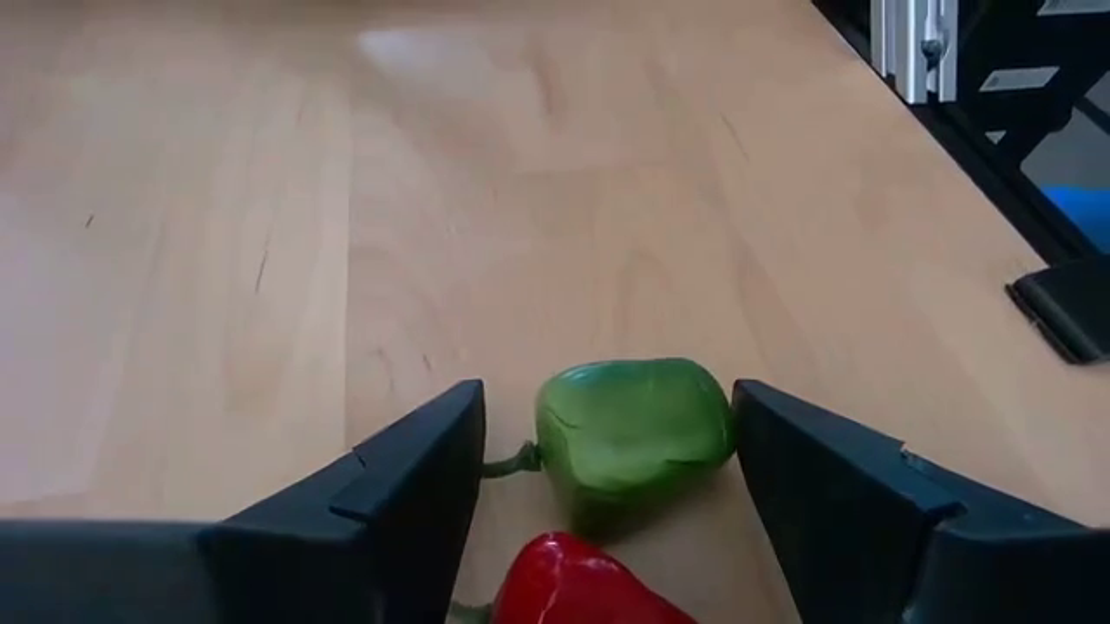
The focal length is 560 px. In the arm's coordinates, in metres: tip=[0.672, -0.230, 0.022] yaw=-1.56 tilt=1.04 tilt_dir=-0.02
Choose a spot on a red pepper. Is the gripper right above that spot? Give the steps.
Red pepper: pixel (581, 586)
Spot straight below the gripper: (611, 415)
Offset right in the picture ≈ -0.007 m
Offset up in the picture ≈ -0.034 m
Picture right, in the arm's axes = (cos(yaw), sin(yaw)) = (cos(-1.56), sin(-1.56)) = (0.011, -1.000)
Picture up, in the arm's axes = (-sin(yaw), cos(yaw)) = (1.000, 0.011)
Move = offset right · picture right + offset up · picture up = -0.007 · (0.011, -1.000) + (-0.034) · (1.000, 0.011) = (-0.034, 0.007) m
New position = tip + move = (0.672, -0.230) + (-0.034, 0.007) = (0.638, -0.223) m
Length of the move = √((-0.034)² + 0.007²) = 0.035 m
Lined up (within 0.02 m)? 0.035 ≥ 0.02, so no
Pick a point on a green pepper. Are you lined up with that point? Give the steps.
Green pepper: pixel (633, 430)
Spot straight below the gripper: (611, 415)
Offset right in the picture ≈ 0.003 m
Offset up in the picture ≈ -0.009 m
Picture right, in the arm's axes = (cos(yaw), sin(yaw)) = (cos(-1.56), sin(-1.56)) = (0.011, -1.000)
Picture up, in the arm's axes = (-sin(yaw), cos(yaw)) = (1.000, 0.011)
Move = offset right · picture right + offset up · picture up = 0.003 · (0.011, -1.000) + (-0.009) · (1.000, 0.011) = (-0.009, -0.003) m
New position = tip + move = (0.672, -0.230) + (-0.009, -0.003) = (0.663, -0.233) m
Length of the move = √((-0.009)² + (-0.003)²) = 0.009 m
Lined up (within 0.02 m)? 0.009 < 0.02, so yes
